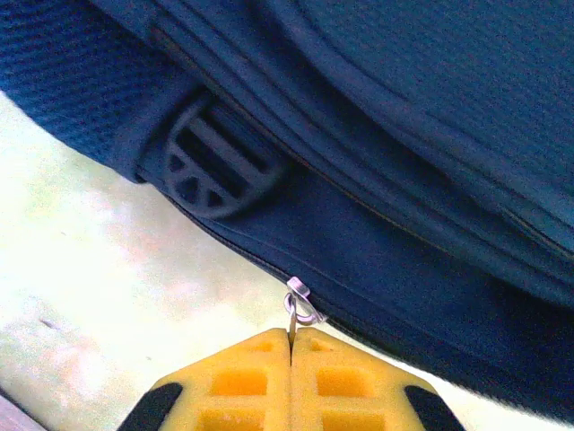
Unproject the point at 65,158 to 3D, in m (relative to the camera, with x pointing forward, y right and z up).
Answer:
(0.149, -0.095, 0.024)

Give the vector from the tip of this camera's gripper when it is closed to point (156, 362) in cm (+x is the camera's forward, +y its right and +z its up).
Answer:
(6.1, -5.9, -3.6)

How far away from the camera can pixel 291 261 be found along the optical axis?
0.306 feet

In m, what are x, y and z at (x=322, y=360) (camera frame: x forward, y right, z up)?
(0.073, 0.007, -0.030)

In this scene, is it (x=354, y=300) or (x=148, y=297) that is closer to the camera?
(x=354, y=300)

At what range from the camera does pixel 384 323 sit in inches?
3.50

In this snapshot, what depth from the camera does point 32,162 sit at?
152mm

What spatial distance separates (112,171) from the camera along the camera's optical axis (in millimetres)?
146

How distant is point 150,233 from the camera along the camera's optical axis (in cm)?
14.7

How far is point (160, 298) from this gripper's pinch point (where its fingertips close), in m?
0.08

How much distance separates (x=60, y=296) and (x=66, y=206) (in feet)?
0.14

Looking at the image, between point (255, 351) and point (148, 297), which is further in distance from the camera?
point (148, 297)

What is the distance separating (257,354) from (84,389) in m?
0.14

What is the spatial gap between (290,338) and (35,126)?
0.14 m

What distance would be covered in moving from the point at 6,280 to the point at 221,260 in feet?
0.35

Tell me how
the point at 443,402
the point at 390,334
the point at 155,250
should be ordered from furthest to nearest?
the point at 155,250
the point at 390,334
the point at 443,402

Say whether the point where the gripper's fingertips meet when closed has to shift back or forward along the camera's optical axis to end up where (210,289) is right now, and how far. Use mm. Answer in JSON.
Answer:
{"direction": "forward", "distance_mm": 51}

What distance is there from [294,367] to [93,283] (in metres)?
0.12

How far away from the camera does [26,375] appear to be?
169mm

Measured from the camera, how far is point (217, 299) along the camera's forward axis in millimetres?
147

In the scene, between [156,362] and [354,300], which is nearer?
[354,300]

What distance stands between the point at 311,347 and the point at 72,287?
12.9 cm

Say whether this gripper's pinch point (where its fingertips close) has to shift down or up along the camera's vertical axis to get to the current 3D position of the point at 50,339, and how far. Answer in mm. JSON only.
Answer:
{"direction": "down", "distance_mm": 29}

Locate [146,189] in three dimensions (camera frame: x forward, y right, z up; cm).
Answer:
(14.5, -5.8, 1.0)

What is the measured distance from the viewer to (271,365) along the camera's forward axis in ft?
0.23

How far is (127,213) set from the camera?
14.8 centimetres

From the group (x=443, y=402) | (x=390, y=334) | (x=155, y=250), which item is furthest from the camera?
(x=155, y=250)
